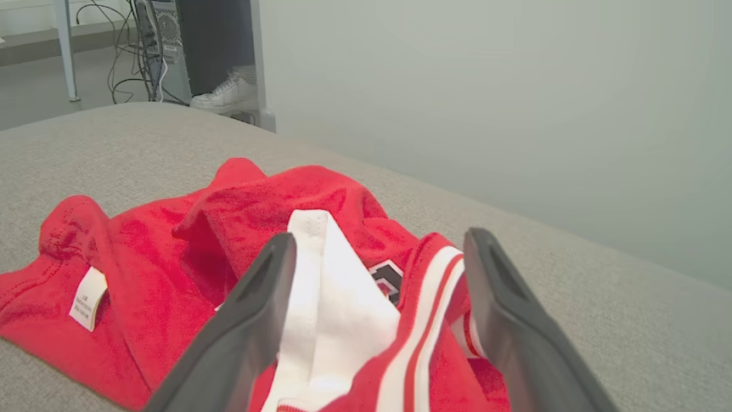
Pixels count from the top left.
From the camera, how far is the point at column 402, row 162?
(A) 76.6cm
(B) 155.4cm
A
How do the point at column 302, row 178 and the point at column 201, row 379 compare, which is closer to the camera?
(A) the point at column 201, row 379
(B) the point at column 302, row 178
A
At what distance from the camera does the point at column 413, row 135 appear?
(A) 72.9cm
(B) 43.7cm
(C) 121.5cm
A
